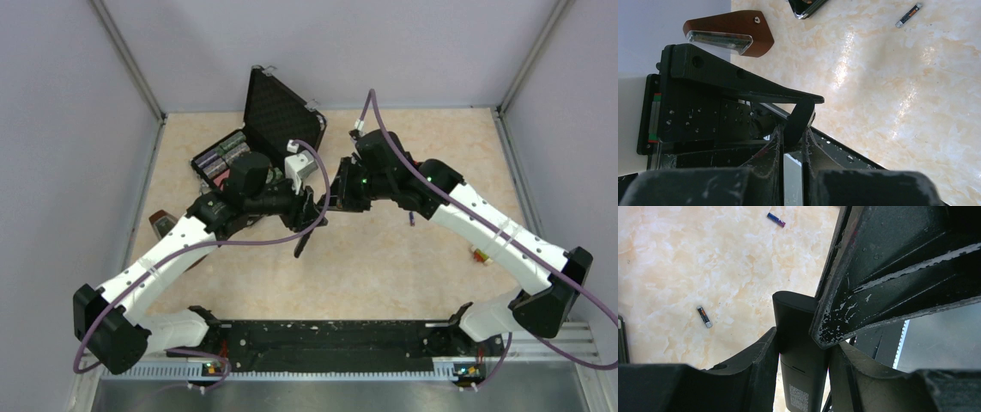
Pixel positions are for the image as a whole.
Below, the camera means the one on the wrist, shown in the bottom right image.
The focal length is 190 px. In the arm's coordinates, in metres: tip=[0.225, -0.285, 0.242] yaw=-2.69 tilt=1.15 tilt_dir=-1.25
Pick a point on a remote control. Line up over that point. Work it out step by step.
Remote control: pixel (801, 335)
Going straight down, the gripper lands at: (802, 332)
Gap right in the image ≈ -0.011 m
Gap up in the image ≈ -0.006 m
Image right, in the arm's axes = (cos(yaw), sin(yaw)) = (cos(-2.69), sin(-2.69)) = (-0.900, -0.436)
Image up, in the arm's axes = (-sin(yaw), cos(yaw)) = (0.436, -0.900)
Move = gap right * image right + gap up * image up = -0.011 * (-0.900, -0.436) + (-0.006) * (0.436, -0.900) = (0.007, 0.010) m
Goal = tip + move = (0.225, -0.285) + (0.007, 0.010) = (0.232, -0.275) m
Distance to move = sqrt(0.007^2 + 0.010^2) = 0.012 m
Lined up already (within 0.02 m)? 0.012 < 0.02, so yes
